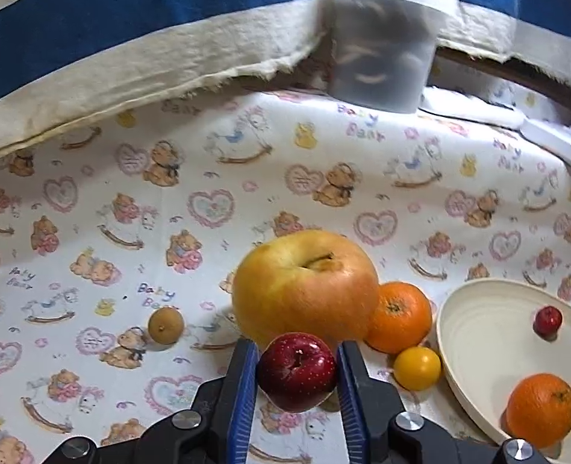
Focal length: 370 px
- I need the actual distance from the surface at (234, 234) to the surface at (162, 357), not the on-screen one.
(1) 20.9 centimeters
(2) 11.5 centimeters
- (2)
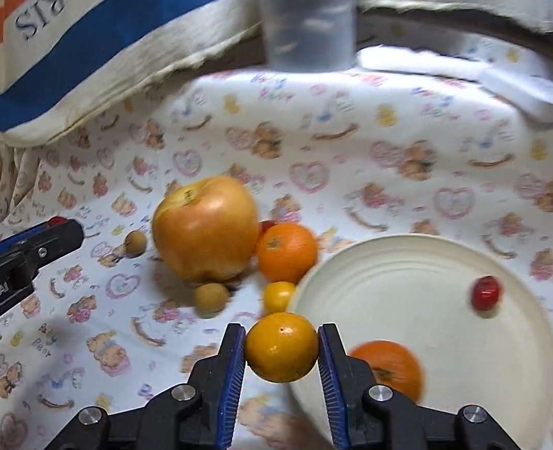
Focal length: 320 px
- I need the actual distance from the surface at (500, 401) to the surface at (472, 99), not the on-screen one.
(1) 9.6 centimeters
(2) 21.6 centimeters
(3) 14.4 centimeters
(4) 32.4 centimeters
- (2)
